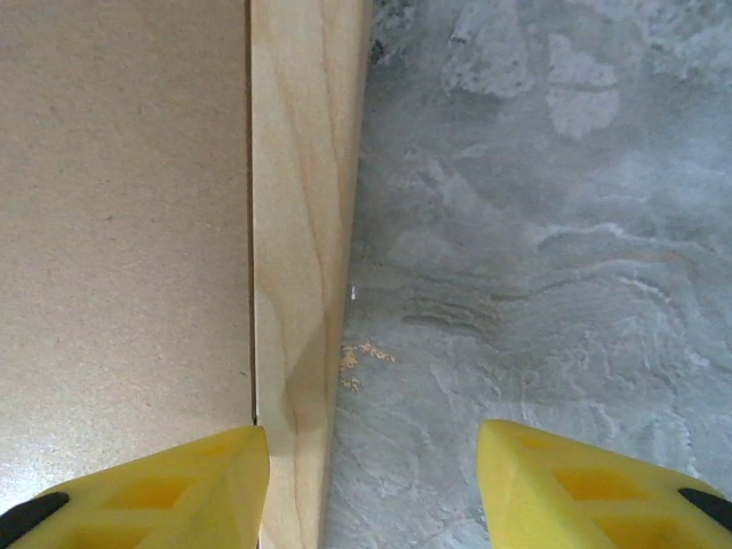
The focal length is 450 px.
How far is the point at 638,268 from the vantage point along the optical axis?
0.282ft

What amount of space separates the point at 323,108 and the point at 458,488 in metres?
0.103

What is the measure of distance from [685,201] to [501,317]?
0.039 m

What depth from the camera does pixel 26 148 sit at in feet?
0.242

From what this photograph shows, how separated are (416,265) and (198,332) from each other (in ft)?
0.150

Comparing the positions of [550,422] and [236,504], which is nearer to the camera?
[236,504]

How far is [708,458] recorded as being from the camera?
10.5 cm

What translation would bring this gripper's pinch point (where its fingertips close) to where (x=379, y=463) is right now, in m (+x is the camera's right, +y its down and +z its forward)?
(0.002, 0.014, 0.024)

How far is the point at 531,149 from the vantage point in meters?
0.078

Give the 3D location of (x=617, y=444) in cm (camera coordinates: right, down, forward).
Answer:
(6.0, 4.1, 10.6)

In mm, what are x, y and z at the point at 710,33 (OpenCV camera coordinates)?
(53, -37, 68)

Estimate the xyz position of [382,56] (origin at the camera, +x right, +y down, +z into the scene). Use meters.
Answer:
(0.003, -0.036, 0.074)

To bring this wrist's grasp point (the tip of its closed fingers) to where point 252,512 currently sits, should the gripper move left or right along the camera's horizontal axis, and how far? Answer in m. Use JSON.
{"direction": "left", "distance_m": 0.023}

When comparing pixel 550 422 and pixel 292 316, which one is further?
pixel 550 422

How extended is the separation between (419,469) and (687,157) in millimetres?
92

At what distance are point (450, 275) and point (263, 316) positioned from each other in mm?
38

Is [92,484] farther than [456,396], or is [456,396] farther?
[456,396]

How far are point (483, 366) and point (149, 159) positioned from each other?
0.258 feet

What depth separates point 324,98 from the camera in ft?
0.205

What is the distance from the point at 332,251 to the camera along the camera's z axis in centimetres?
7.3

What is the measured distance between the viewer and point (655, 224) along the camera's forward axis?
0.082 m

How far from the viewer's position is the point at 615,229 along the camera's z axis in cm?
8.3

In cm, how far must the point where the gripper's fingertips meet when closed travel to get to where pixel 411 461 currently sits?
2.8

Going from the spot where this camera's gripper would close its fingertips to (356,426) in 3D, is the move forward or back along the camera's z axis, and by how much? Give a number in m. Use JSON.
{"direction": "forward", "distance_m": 0.019}

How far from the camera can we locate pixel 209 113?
0.071 metres
